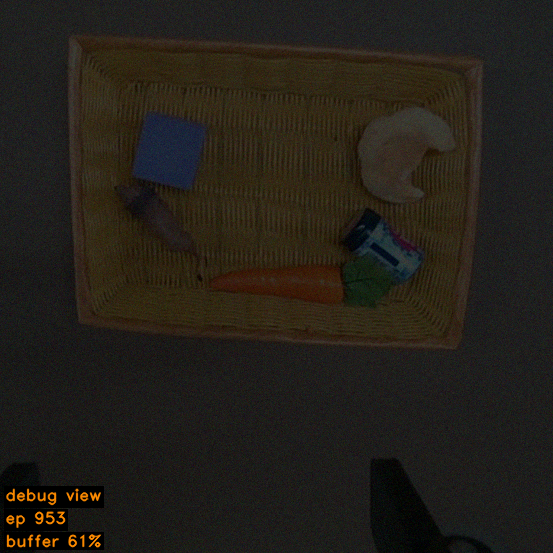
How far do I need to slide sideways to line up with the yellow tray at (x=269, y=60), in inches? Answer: 1.5 in right
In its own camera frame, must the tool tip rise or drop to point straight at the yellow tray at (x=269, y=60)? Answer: up
